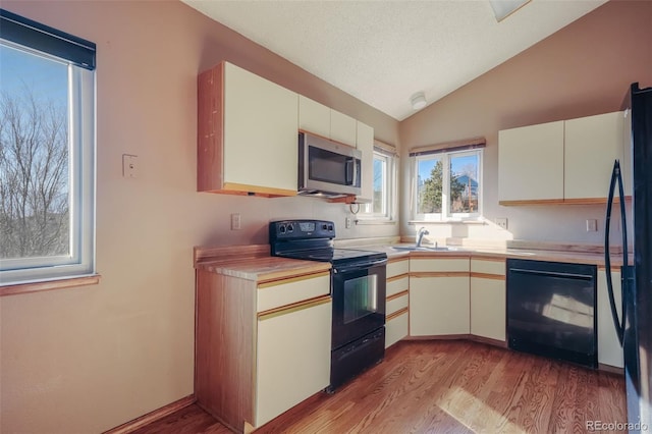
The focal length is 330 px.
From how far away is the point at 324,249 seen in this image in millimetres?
2736

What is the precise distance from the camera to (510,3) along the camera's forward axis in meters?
2.46

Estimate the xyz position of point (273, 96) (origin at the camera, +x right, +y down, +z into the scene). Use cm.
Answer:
(-33, -76, 208)

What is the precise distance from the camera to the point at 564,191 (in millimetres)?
2758

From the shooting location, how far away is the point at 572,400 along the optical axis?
6.73ft

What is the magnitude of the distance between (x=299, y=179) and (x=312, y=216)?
2.04ft

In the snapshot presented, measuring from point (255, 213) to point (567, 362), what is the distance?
2648mm

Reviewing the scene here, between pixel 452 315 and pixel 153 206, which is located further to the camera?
pixel 452 315

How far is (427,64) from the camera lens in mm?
3029

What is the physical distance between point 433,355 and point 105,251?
8.15ft

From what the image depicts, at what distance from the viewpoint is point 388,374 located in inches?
94.5

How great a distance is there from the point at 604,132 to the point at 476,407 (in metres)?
2.28

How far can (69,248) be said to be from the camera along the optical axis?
5.25ft

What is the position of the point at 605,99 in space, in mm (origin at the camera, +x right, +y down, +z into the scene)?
(2395, -1008, 2834)

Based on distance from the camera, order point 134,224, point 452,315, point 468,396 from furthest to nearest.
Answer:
point 452,315 → point 468,396 → point 134,224

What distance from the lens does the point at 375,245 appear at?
3.62m

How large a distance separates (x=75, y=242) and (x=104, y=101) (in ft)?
2.34

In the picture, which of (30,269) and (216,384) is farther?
(216,384)

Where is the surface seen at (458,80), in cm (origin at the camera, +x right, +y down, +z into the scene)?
(139, -143, 347)

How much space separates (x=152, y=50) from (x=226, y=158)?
713 millimetres

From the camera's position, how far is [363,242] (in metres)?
3.41

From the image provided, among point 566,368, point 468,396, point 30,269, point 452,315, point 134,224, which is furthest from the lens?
point 452,315

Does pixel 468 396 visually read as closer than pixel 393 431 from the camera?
No
